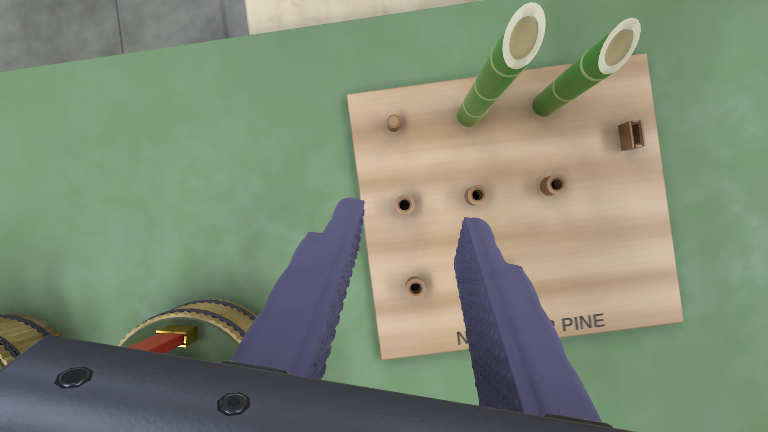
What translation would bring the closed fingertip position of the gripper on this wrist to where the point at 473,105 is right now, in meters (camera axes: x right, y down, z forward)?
(0.058, -0.093, 0.153)

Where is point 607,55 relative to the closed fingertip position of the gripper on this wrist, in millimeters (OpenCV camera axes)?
(129, -108, 84)

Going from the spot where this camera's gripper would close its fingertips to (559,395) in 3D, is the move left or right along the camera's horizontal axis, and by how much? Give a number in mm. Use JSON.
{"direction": "right", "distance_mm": 25}

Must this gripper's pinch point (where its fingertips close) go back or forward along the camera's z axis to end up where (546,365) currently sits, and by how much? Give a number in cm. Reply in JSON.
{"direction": "back", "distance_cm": 10.0}

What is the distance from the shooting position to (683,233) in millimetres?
433

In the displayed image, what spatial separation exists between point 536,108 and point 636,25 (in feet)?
0.485

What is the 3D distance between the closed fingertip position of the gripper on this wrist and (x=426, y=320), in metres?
0.240

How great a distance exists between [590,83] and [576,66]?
0.050ft

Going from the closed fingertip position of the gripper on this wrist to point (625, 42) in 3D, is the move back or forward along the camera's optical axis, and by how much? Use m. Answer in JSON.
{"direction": "forward", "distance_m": 0.077}

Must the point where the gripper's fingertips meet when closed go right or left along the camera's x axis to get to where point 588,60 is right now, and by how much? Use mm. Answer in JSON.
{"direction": "right", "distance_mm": 122}

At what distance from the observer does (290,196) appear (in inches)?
17.37

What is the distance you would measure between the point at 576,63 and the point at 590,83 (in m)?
0.017

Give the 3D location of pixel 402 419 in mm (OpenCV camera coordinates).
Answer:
(3, 31, 71)

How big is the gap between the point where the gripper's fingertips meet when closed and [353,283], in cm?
24.2

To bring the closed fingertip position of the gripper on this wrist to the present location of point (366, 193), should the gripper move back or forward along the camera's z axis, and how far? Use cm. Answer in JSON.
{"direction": "forward", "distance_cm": 22.4}

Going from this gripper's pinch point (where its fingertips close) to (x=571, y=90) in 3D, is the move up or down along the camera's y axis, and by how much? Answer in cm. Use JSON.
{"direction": "up", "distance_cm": 10.1}

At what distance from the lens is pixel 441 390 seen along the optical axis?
0.437 metres

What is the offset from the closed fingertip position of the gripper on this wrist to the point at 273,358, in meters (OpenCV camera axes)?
(-0.034, 0.022, -0.112)

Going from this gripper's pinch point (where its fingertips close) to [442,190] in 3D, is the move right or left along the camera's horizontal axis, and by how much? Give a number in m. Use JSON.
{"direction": "right", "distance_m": 0.042}

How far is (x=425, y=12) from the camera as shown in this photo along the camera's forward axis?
440 millimetres
